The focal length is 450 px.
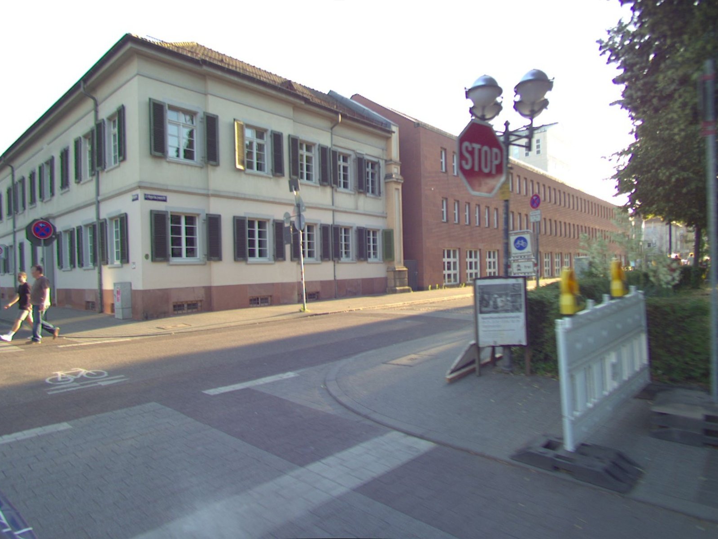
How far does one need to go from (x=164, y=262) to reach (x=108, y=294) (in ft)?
9.87

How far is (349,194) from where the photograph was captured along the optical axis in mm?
21640

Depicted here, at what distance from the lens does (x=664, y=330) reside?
4999mm

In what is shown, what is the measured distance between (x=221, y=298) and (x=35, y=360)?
854 centimetres

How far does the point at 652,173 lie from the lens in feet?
52.8

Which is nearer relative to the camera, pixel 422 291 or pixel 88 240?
pixel 88 240

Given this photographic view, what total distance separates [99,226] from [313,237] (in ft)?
27.8

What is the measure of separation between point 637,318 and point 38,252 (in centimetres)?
2580

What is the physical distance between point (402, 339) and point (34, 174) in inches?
922

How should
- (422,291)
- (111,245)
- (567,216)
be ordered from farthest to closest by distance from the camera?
(567,216) > (422,291) > (111,245)

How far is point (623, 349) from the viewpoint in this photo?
5229 millimetres

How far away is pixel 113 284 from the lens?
1446 centimetres

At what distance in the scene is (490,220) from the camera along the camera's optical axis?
3270 cm

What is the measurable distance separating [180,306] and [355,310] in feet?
19.9

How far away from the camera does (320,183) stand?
65.4 feet

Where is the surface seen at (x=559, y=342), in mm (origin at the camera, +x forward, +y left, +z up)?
(5920, -2599, -922)

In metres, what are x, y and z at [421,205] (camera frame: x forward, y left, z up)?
(25.78, -3.58, 3.53)

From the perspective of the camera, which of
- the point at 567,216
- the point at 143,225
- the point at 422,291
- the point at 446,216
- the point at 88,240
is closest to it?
the point at 143,225

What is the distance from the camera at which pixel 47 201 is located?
67.9 feet

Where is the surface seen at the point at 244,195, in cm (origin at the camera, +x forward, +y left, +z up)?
(1653, 429, 267)

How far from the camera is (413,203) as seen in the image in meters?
26.1

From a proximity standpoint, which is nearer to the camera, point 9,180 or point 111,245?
point 111,245

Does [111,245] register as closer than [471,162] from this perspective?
No
